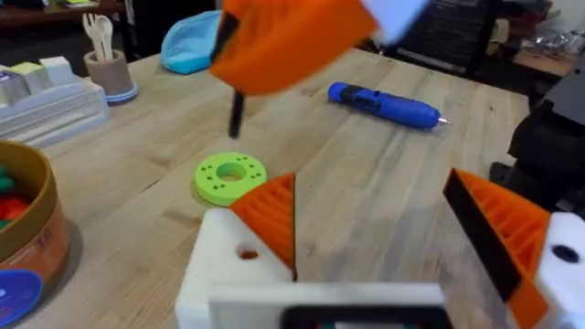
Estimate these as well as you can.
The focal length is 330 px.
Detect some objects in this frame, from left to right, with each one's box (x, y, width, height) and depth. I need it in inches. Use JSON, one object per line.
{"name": "brown round container", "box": [0, 141, 69, 154], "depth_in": 9.7}
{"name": "white organizer tray", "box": [0, 80, 110, 68], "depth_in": 18.0}
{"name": "blue plastic lid", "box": [0, 270, 43, 56], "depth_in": 9.7}
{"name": "wooden fork", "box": [82, 14, 23, 47], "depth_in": 20.7}
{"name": "brown cup", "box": [84, 49, 49, 47], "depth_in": 20.7}
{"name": "light blue pouch", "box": [161, 11, 60, 63], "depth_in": 26.0}
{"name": "green ring", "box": [194, 153, 73, 54], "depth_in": 15.7}
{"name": "blue electric screwdriver", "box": [328, 82, 123, 47], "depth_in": 22.5}
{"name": "black office chair", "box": [384, 0, 118, 78], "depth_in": 60.8}

